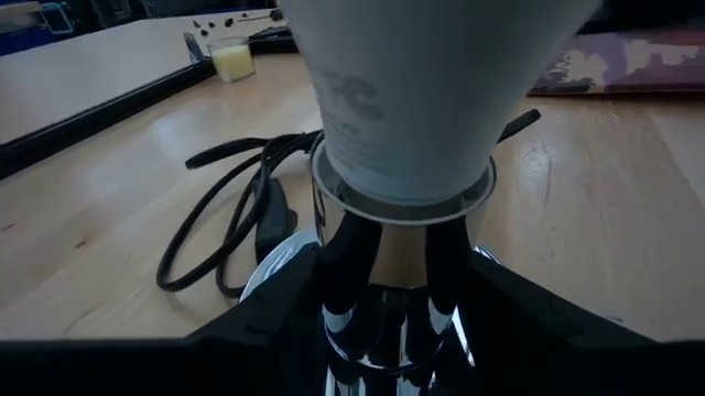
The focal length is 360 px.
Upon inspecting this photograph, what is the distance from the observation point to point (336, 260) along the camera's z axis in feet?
0.29

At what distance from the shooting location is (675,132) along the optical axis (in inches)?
8.78

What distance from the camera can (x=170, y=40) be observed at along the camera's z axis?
715mm

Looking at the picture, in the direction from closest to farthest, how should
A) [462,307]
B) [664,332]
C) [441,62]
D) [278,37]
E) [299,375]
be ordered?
[441,62] → [299,375] → [462,307] → [664,332] → [278,37]

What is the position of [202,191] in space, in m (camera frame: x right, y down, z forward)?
(-0.102, -0.006, 0.238)

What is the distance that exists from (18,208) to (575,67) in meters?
0.45

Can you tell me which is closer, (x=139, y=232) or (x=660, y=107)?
(x=139, y=232)

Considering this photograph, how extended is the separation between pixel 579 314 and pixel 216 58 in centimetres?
47.1

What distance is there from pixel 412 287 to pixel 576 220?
0.424 feet

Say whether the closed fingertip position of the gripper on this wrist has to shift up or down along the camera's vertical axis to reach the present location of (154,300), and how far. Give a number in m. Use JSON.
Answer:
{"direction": "down", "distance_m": 0.027}

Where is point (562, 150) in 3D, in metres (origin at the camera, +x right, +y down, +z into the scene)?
(0.132, -0.033, 0.225)

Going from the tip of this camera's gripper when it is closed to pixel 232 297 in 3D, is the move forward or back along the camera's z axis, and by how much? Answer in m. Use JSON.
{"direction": "forward", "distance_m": 0.049}

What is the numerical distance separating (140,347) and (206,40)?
1.740 feet

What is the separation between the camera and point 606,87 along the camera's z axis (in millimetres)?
269

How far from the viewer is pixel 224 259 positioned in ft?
0.58

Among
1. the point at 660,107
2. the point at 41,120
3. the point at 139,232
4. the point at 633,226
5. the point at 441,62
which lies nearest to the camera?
the point at 441,62

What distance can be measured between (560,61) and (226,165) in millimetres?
306

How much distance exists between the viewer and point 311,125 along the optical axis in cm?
30.5

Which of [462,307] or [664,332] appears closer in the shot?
[462,307]

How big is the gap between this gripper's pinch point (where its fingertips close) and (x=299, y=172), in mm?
142

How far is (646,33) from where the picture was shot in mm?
329

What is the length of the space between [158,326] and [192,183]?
0.12m

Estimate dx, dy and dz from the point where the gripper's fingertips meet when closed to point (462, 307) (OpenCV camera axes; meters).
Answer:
(0.018, 0.009, -0.015)

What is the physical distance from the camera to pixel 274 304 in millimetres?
69

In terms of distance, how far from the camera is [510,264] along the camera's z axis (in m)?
0.16

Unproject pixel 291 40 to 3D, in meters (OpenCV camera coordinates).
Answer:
(-0.092, -0.235, 0.517)

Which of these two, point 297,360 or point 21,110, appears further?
point 21,110
